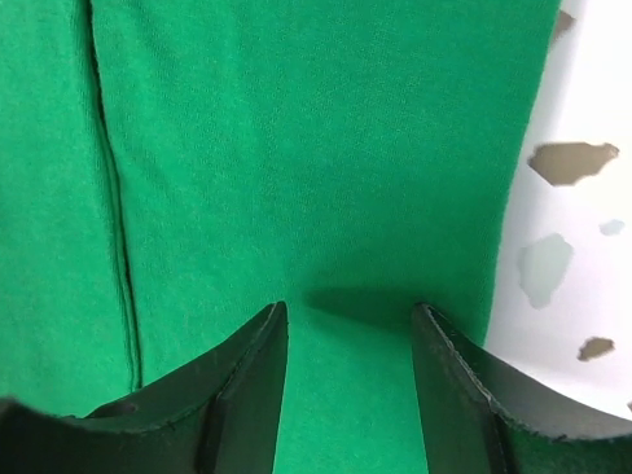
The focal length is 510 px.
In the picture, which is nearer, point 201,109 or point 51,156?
point 201,109

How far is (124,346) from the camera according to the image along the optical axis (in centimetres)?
20.2

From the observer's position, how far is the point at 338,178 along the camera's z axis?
13.7 centimetres

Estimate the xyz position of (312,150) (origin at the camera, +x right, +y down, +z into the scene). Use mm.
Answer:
(-1, -23, 138)

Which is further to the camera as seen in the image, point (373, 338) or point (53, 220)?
point (53, 220)

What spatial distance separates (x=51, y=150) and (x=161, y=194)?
43 millimetres

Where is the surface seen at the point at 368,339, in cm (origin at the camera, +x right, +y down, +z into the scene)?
(1.6, 3.2, 15.8)

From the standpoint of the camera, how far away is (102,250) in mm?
185

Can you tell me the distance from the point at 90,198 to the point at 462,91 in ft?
0.423

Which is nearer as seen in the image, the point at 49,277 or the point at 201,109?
the point at 201,109

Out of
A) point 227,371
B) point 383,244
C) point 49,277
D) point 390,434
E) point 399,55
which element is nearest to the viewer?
point 227,371

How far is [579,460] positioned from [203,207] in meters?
0.137

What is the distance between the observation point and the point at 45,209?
0.189m

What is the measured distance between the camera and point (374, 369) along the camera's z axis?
0.163 meters

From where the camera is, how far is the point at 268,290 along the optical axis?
0.545ft

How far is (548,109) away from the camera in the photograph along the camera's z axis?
0.369ft

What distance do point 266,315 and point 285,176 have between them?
40 millimetres

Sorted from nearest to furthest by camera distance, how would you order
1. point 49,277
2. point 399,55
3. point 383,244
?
1. point 399,55
2. point 383,244
3. point 49,277

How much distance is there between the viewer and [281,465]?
0.666 feet

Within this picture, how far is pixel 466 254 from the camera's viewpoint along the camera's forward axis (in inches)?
5.20

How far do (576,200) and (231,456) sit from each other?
0.312 ft

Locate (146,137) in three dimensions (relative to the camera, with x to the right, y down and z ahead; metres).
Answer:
(-0.052, -0.030, 0.162)

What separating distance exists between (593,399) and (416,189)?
80mm
